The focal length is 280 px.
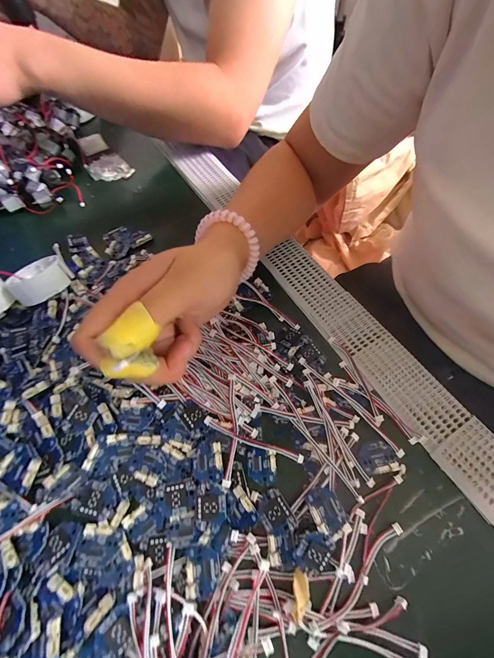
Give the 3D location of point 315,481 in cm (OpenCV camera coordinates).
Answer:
(5.1, 11.4, 21.0)

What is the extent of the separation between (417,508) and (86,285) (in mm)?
356

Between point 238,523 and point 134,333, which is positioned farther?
point 238,523

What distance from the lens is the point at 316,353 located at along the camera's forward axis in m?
0.26

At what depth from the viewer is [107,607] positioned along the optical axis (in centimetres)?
17.4

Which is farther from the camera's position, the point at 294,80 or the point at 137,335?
the point at 294,80

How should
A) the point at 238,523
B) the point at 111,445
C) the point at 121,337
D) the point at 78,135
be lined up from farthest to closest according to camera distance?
the point at 78,135 > the point at 111,445 > the point at 238,523 > the point at 121,337

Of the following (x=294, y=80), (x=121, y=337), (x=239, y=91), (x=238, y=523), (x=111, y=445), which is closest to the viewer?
(x=121, y=337)

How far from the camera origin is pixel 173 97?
1.139 feet

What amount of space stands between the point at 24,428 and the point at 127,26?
2.299 ft

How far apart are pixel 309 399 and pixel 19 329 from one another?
11.04 inches

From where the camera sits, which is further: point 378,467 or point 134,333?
point 378,467

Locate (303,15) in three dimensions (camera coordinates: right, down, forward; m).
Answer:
(0.085, -0.473, 0.423)

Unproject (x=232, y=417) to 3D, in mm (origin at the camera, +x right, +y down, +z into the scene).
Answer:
(-11, 72, 226)

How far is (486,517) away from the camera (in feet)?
0.66

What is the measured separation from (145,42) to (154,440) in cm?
74.5

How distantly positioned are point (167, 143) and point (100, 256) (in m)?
0.19

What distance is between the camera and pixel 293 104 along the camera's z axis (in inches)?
20.87

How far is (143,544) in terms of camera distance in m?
0.20

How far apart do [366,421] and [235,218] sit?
0.19 meters

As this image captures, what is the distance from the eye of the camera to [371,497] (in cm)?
20.7

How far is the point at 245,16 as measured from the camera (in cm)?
31.2

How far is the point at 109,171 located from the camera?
0.39m
